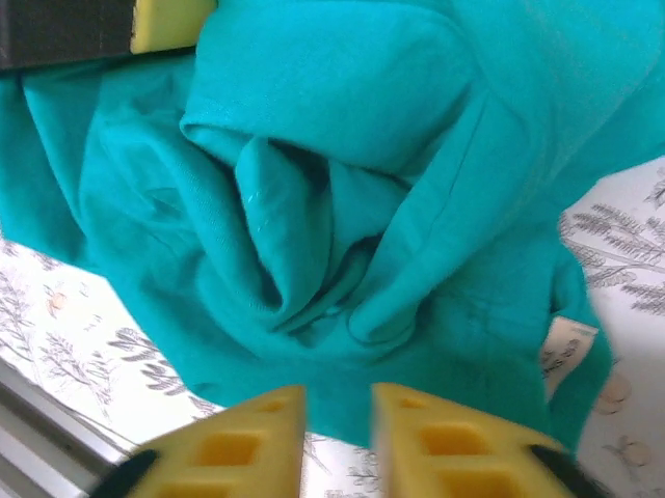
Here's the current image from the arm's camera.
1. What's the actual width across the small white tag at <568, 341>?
1.3 centimetres
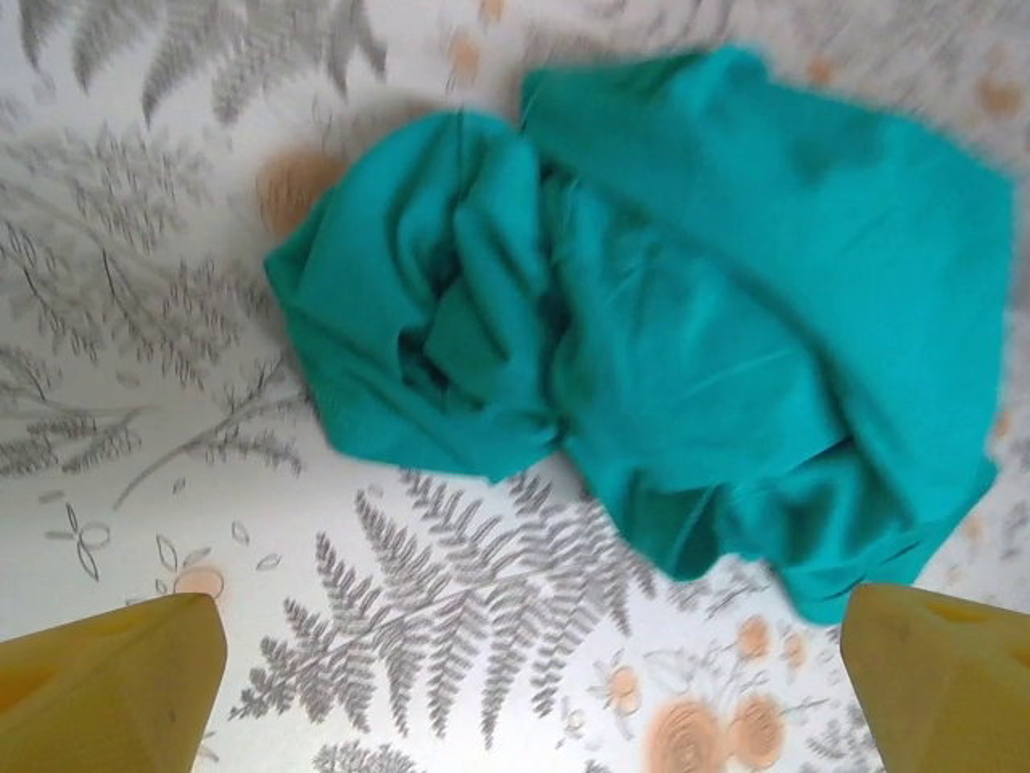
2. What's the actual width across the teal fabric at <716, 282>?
22.1 centimetres
